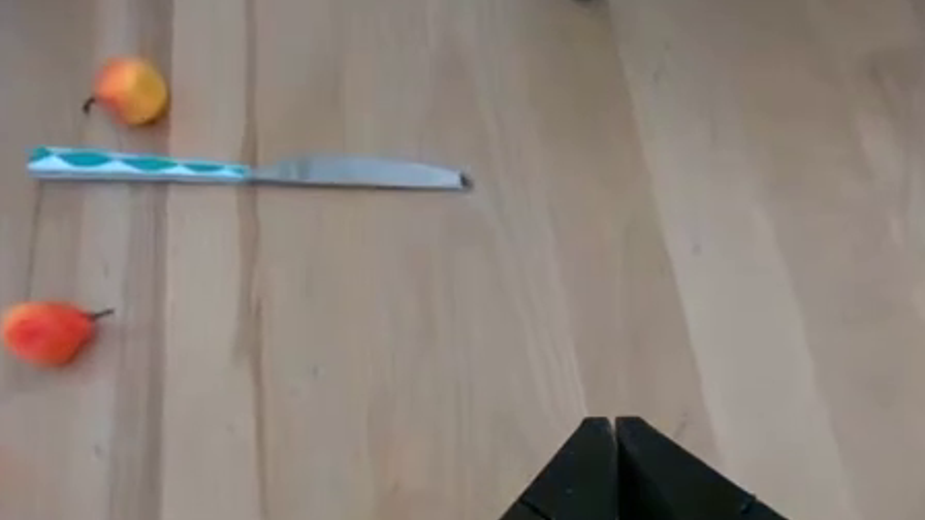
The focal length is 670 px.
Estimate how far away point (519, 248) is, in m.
0.301
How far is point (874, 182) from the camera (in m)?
0.291
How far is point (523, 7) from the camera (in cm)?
34.1
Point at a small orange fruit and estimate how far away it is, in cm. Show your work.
Pixel: (48, 329)
Endpoints: (46, 363), (58, 305)
Size in pixels = sqrt((58 - 46)^2 + (363 - 305)^2) = 59 px
Actual size ≈ 2.7 cm
Depth = focal length * actual size / size in pixels = 670 * 2.7 / 59 = 30.7 cm
